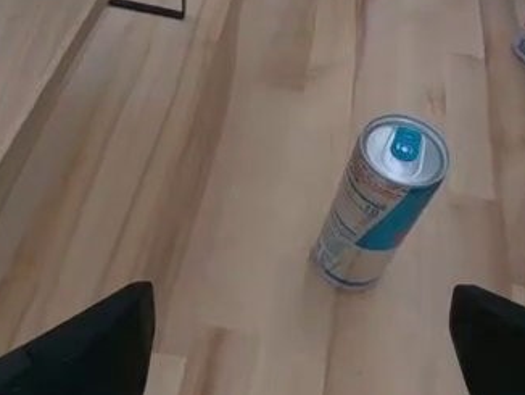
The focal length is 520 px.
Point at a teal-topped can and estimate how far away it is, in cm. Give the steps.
Position in the image: (377, 203)
Edge pixels: (341, 180), (413, 223)
Span in pixels = sqrt((413 - 341)^2 + (223 - 180)^2) = 84 px
Real span ≈ 4.9 cm
Depth = focal length * real span / span in pixels = 520 * 4.9 / 84 = 30.3 cm
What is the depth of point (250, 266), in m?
0.390
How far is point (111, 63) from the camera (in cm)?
48.6
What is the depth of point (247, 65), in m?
0.506
